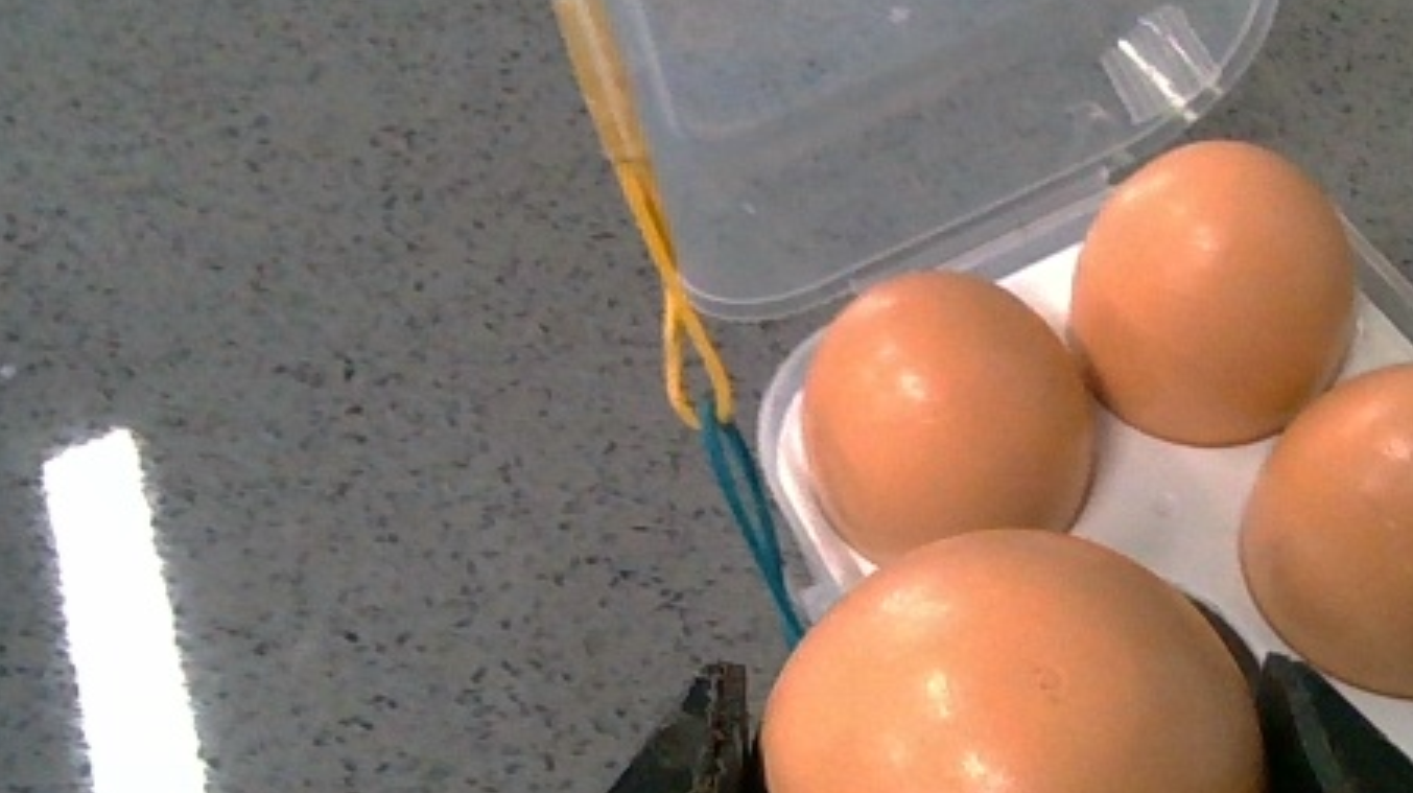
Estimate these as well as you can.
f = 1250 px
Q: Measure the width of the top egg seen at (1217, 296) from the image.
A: 4.1 cm
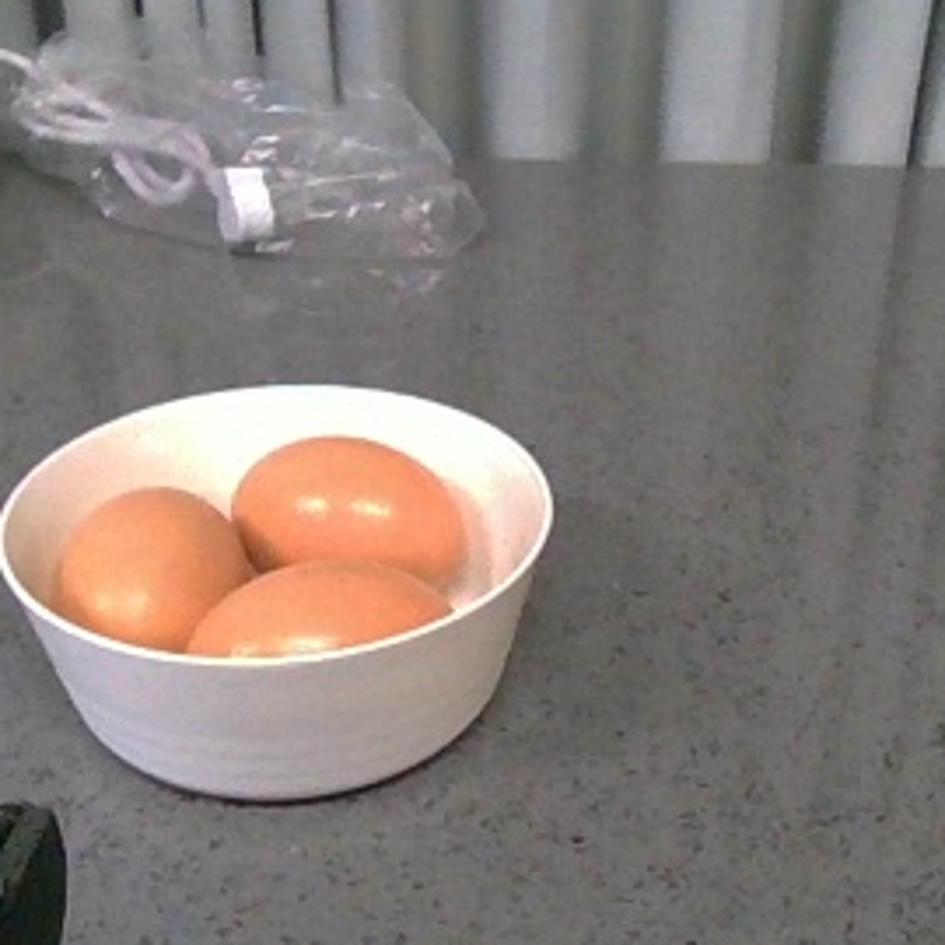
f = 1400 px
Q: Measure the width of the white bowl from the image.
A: 10.7 cm
